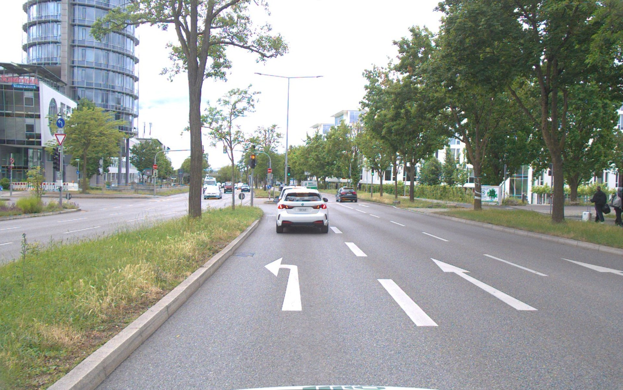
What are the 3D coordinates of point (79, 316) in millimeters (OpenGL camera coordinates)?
(-2408, -1203, -5318)

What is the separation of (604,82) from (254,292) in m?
13.7

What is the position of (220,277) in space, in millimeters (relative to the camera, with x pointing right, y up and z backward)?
(-1651, -1405, -9002)

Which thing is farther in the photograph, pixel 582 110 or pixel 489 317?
pixel 582 110

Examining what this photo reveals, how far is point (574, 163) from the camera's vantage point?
137ft

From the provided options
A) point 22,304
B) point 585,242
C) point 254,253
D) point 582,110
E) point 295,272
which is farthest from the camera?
point 582,110

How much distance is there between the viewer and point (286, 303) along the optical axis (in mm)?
6968

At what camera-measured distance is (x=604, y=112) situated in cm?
3995

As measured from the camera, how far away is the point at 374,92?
138ft

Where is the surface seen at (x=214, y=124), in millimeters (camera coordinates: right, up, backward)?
(-5302, 3308, -27198)

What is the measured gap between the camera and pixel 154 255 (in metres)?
9.26

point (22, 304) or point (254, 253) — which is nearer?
point (22, 304)

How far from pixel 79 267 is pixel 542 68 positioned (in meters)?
16.7

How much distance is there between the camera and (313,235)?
56.1 ft

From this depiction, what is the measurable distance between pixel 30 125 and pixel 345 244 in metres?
73.0

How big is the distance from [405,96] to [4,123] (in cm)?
6580

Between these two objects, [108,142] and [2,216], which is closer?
[2,216]

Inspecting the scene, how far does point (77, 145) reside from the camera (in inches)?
2337

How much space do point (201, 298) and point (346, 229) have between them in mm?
12313

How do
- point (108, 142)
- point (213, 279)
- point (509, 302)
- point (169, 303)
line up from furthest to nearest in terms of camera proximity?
point (108, 142)
point (213, 279)
point (509, 302)
point (169, 303)

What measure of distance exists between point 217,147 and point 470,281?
69.9 ft

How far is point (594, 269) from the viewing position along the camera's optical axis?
32.7 ft

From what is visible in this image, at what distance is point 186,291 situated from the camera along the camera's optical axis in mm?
7082
